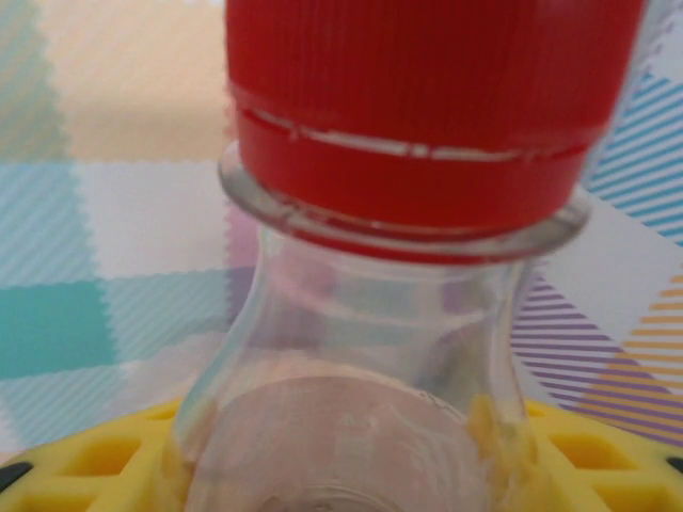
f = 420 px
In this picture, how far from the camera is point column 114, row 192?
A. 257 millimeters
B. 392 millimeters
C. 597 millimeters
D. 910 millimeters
A. 257 millimeters
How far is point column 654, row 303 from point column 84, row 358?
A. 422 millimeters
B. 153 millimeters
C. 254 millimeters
A. 422 millimeters
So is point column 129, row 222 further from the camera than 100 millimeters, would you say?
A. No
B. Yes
B. Yes
